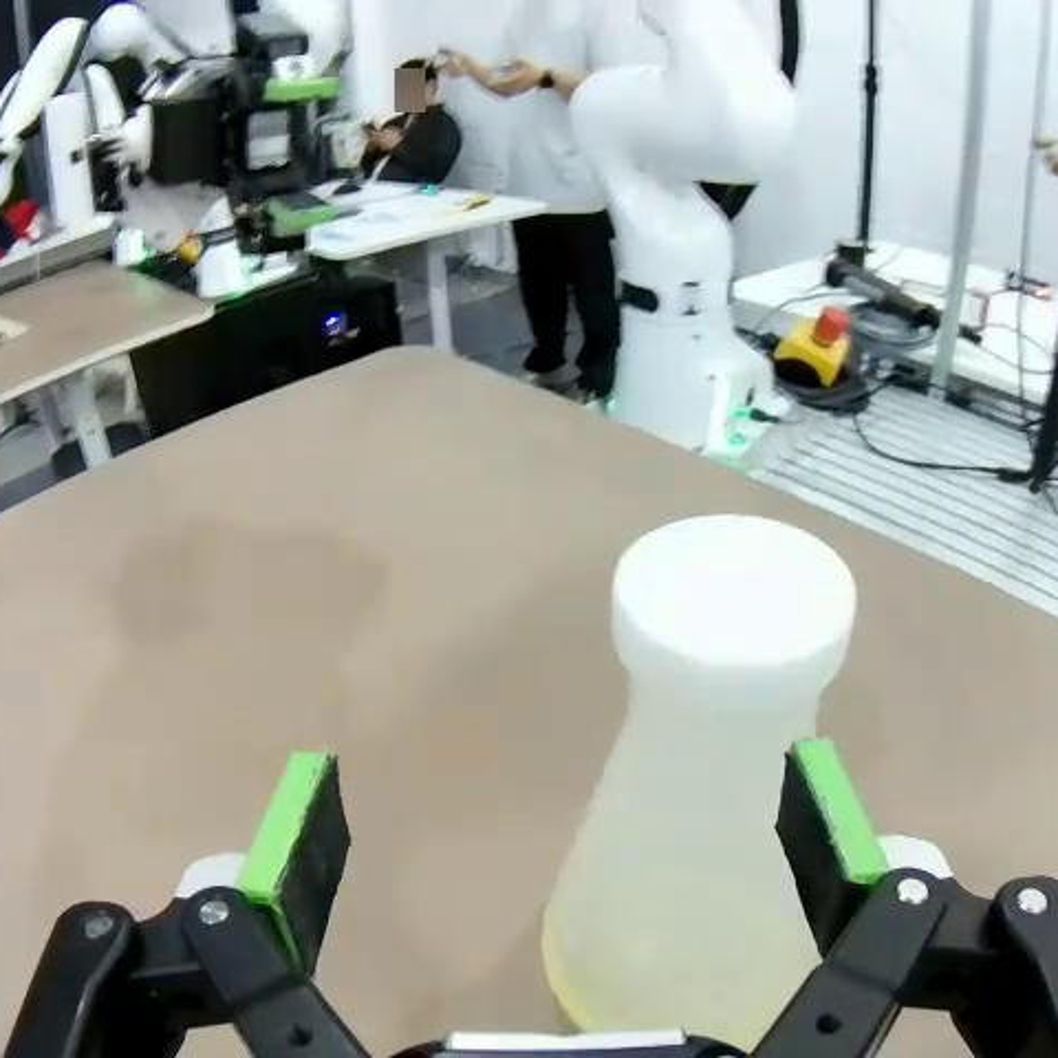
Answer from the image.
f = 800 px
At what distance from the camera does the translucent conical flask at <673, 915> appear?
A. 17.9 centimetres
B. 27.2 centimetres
A
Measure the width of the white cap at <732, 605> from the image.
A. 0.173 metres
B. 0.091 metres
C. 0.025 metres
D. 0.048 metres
D
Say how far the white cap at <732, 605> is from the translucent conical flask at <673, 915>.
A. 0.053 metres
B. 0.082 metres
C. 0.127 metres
B
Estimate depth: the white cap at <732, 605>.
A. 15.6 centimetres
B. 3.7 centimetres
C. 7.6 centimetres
A
